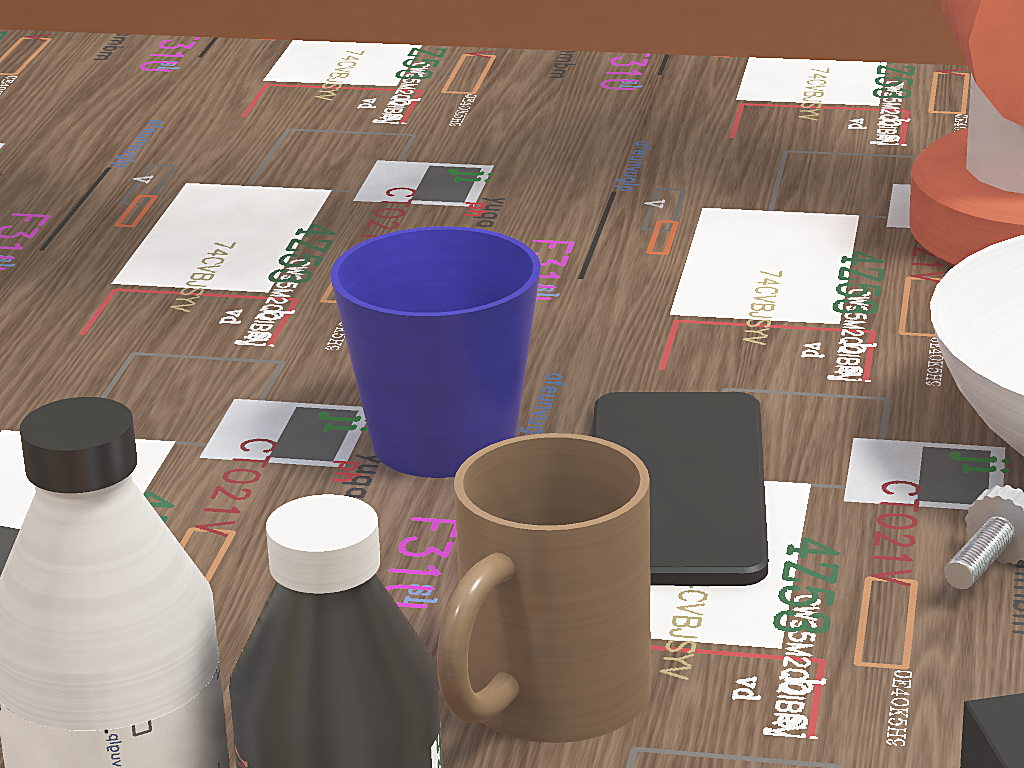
[request] How far off is the cup at pixel 438,359 from whoever took this picture?
[reply] The cup at pixel 438,359 sits 1023mm from the camera.
[request] How much is the distance from the spot at 1002,27 to the bolt at pixel 989,535?
[reply] From the spot at 1002,27 to the bolt at pixel 989,535 it is 279mm.
[request] I need the actual distance from the cup at pixel 438,359 to the bottle at pixel 102,611, not the on-screen one.
[reply] The distance of the cup at pixel 438,359 from the bottle at pixel 102,611 is about 339mm.
[request] Would you say the spot at 1002,27 lies more than 470mm from where the camera is?
[reply] Yes.
[request] Quick one: depth of the bottle at pixel 102,611?
[reply] The bottle at pixel 102,611 is at a depth of 701mm.
[request] How far is the spot at 228,716 from the spot at 123,607?
[reply] The vector from the spot at 228,716 to the spot at 123,607 has a length of 219mm.
[request] As seen in the photo, which lies farther from the camera: the spot at 123,607 or the spot at 708,534?
[reply] Of the spot at 123,607 and the spot at 708,534, the more distant from the viewpoint is the spot at 708,534.
[request] Estimate how far from the lens the bolt at pixel 989,535 is.
[reply] Looking through the camera, the bolt at pixel 989,535 is about 968mm away.
